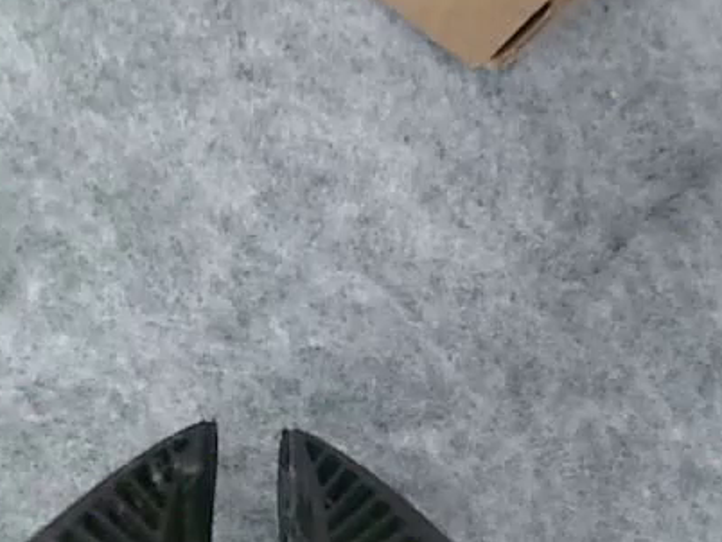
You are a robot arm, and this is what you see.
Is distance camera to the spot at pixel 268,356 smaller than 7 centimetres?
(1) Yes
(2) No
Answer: 2
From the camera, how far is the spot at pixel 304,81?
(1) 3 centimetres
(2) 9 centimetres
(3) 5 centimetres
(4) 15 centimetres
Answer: 4
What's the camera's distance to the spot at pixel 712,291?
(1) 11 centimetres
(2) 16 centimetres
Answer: 2
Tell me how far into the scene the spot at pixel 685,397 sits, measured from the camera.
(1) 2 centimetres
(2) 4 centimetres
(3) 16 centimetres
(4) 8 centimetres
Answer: 3
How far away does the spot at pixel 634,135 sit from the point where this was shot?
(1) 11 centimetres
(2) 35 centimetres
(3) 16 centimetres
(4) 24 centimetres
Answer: 3
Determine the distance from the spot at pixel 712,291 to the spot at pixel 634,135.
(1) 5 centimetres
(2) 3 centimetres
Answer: 2
